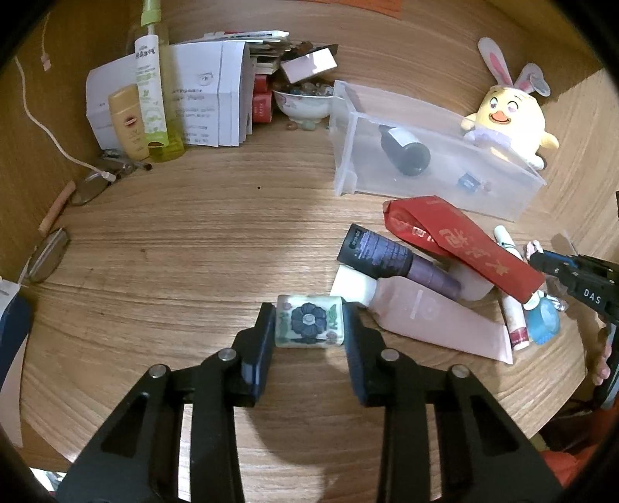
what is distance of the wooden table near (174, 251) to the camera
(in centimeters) That's 15.3 cm.
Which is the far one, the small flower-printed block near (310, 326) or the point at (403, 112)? the point at (403, 112)
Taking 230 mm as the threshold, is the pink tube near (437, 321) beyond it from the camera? No
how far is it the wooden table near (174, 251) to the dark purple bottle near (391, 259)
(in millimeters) My estimate is 147 mm.
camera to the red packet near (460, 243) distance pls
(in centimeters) 13.5 cm from the camera.
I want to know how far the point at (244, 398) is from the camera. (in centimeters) I'd say 6.4 cm.
